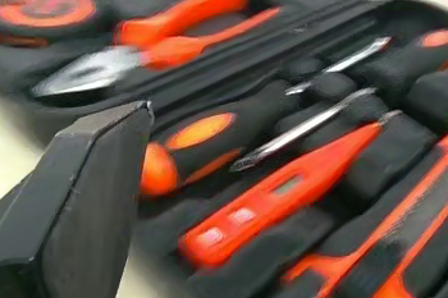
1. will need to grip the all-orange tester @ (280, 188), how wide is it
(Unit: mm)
The all-orange tester @ (280, 188): about 17 millimetres.
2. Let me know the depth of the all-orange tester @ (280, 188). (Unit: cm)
Roughly 20 centimetres.
